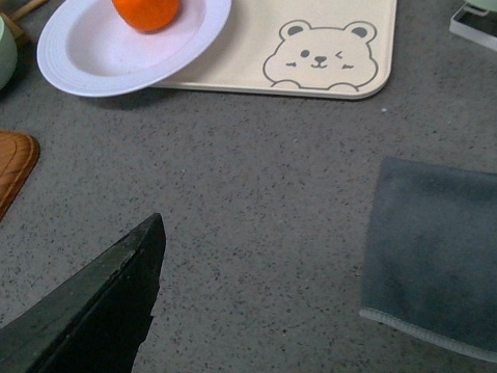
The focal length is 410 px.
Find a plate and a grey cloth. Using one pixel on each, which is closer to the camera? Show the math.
Plate: pixel (90, 54), depth ≈ 47.8 cm
Grey cloth: pixel (437, 277), depth ≈ 28.1 cm
Comparison: 28.1 < 47.8
Closer to the camera: grey cloth
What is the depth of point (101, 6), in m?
0.504
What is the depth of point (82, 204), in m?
0.375
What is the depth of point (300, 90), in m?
0.393
